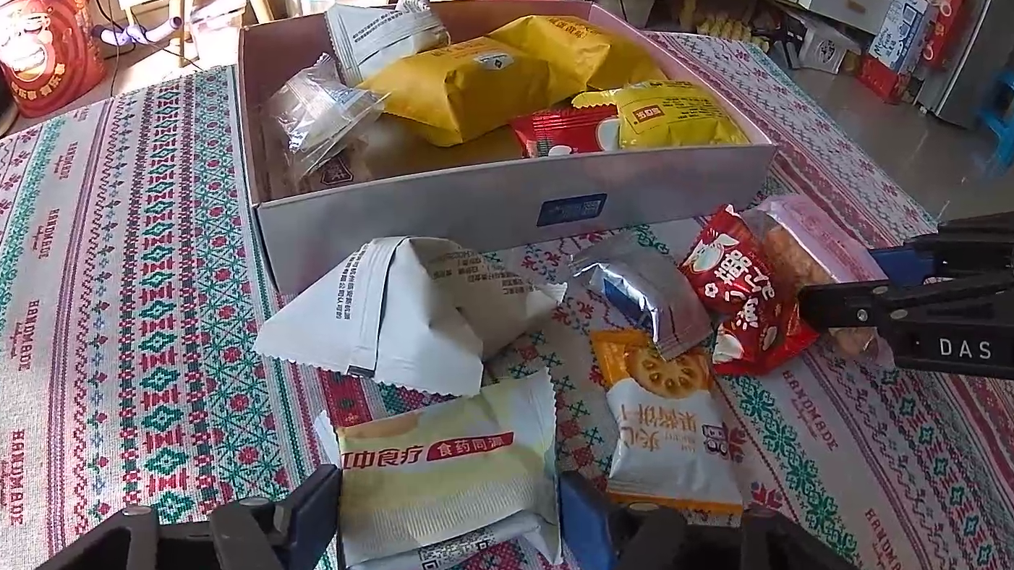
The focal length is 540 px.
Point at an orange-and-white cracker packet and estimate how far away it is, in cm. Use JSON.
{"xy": [672, 455], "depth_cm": 16.0}
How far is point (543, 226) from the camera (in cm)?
22.1
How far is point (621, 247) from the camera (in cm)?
21.2
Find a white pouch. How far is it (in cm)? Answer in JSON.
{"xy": [411, 312], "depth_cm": 15.3}
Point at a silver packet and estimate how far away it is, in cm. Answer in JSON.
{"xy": [644, 286], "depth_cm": 19.5}
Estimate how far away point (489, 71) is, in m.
0.24
